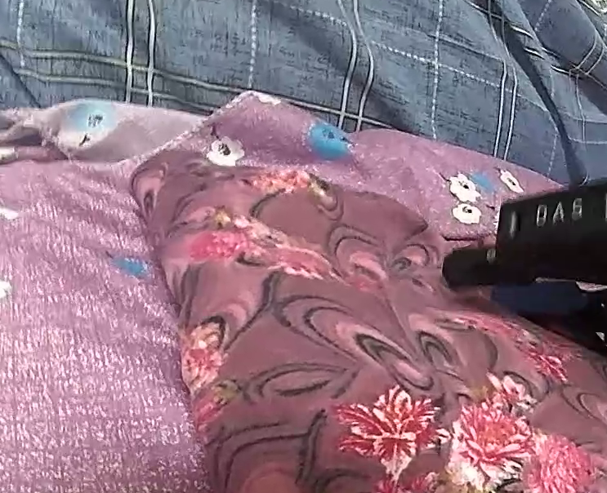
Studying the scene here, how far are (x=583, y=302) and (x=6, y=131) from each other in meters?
0.296

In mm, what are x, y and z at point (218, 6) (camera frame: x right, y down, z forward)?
(-45, -157, 297)

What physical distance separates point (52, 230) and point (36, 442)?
0.371ft

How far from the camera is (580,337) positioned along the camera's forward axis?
0.192 m

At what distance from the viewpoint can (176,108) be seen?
0.989ft

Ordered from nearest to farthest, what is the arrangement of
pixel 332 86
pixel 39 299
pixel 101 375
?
1. pixel 101 375
2. pixel 39 299
3. pixel 332 86

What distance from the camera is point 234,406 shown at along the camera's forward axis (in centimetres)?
11.8

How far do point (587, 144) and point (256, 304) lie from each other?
1.586ft

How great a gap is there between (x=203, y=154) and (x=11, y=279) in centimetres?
12.3

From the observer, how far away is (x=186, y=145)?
26.5 cm

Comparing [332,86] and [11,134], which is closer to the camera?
[11,134]

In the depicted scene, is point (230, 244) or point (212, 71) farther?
point (212, 71)

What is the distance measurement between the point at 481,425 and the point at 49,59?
286 millimetres

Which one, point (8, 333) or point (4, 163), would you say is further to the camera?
point (4, 163)

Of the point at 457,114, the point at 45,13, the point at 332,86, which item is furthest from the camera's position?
the point at 457,114

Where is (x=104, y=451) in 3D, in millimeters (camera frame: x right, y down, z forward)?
(-57, 59, 128)

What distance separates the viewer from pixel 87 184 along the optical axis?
235mm

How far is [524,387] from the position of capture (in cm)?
13.8

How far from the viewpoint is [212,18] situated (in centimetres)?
29.8

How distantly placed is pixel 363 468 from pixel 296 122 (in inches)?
8.01

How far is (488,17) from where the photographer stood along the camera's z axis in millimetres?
379

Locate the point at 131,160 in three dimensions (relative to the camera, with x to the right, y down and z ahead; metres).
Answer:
(-0.087, -0.048, 0.252)

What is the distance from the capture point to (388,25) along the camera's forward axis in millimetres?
351
